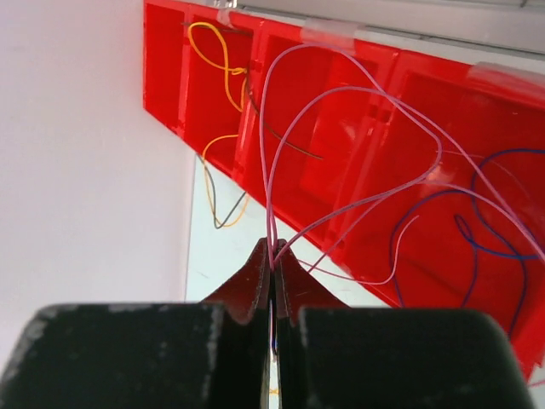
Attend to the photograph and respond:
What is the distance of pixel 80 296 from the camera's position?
55.6 cm

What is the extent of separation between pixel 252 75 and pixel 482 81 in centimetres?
17.6

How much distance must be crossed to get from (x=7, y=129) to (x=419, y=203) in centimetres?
46.0

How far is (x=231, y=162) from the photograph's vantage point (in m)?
0.400

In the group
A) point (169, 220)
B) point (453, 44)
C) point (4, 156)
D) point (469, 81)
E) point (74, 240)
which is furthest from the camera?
point (169, 220)

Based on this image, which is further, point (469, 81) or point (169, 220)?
point (169, 220)

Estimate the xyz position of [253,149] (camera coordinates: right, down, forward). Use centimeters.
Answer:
(-2.0, -5.1, 29.6)

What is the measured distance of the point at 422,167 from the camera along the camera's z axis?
0.246 meters

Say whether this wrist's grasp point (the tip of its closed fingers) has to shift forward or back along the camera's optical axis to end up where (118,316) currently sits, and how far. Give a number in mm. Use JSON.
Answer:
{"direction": "back", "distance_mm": 116}

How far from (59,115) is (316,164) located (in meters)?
0.333

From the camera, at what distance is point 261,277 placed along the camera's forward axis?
97 mm

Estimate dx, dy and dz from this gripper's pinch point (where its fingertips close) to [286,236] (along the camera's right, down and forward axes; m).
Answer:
(0.013, 0.018, 0.246)

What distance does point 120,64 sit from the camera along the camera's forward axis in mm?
432

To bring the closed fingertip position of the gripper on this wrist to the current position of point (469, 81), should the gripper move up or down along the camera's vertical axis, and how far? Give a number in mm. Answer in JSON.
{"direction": "up", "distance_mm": 73}

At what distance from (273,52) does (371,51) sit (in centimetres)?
9.9

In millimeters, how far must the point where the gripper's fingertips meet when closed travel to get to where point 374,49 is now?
119

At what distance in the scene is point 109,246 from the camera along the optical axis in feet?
1.793

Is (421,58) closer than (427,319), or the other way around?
(427,319)

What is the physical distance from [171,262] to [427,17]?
568 mm

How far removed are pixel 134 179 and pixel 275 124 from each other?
31.6 cm

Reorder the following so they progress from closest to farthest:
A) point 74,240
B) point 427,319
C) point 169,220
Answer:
point 427,319 < point 74,240 < point 169,220

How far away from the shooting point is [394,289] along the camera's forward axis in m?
0.251

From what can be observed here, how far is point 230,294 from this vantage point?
0.084m

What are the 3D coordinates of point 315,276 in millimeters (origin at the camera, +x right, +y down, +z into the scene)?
(43, 77, 367)

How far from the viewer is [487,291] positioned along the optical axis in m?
0.230

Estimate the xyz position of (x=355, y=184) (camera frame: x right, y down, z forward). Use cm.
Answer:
(5.0, -1.4, 21.2)

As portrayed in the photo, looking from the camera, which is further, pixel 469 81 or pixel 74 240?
pixel 74 240
